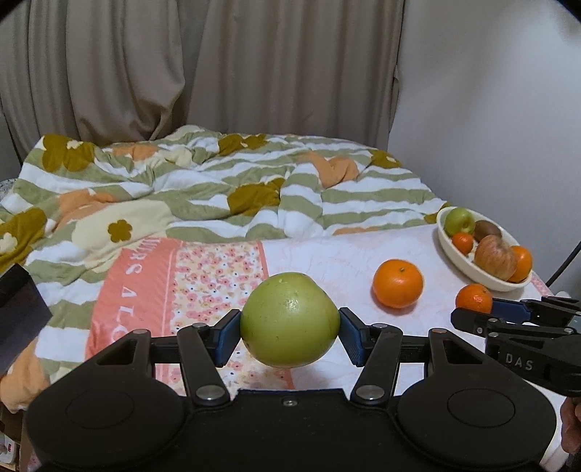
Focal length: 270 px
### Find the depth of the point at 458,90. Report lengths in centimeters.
approximately 82.3cm

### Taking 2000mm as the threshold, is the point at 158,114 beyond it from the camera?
no

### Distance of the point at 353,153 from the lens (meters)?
approximately 1.096m

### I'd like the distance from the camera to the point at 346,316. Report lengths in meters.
approximately 0.135m

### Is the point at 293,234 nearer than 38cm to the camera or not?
no

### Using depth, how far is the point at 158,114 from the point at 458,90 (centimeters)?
approximately 132.3cm

